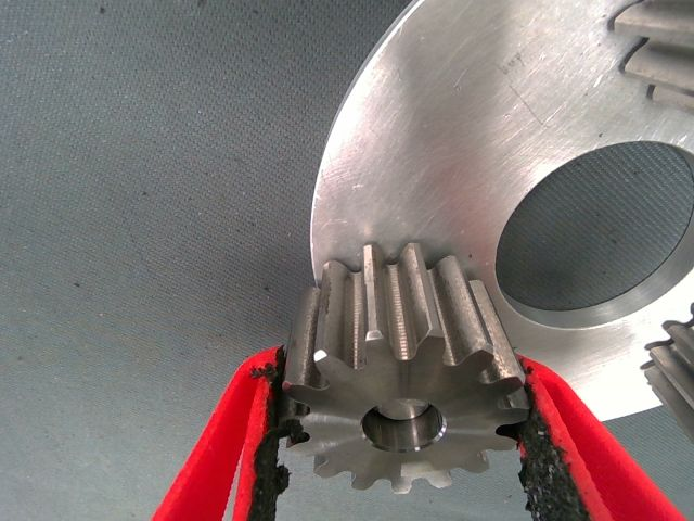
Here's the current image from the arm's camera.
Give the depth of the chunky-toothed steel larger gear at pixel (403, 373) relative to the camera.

approx. 7.4 cm

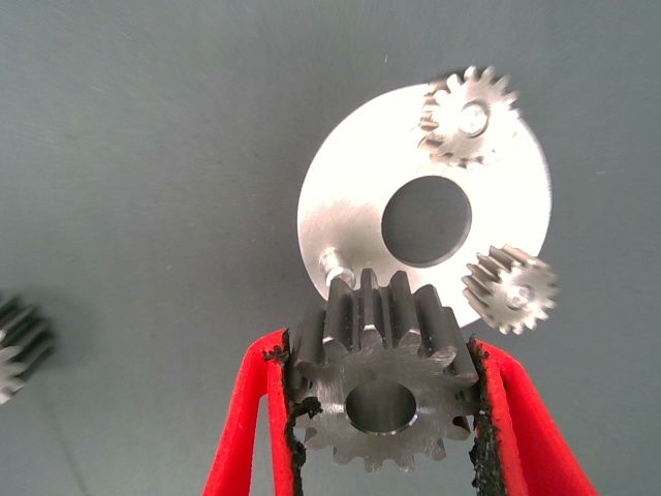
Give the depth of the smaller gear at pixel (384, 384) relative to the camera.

approx. 8.8 cm

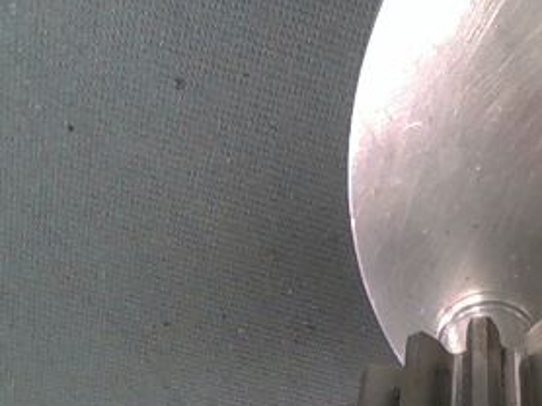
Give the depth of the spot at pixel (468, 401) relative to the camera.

approx. 8.1 cm

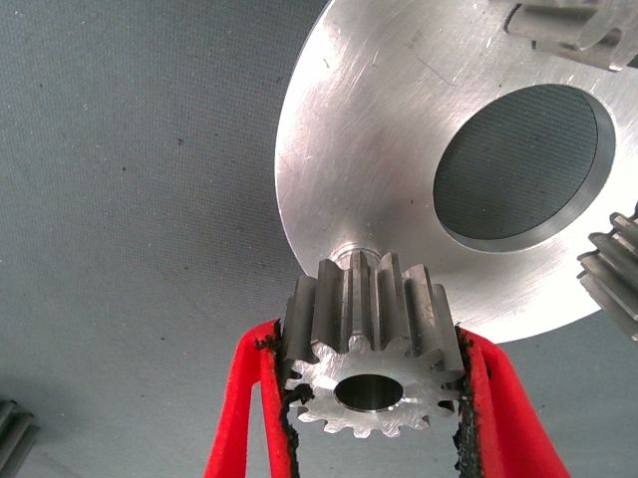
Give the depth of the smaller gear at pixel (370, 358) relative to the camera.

approx. 8.0 cm

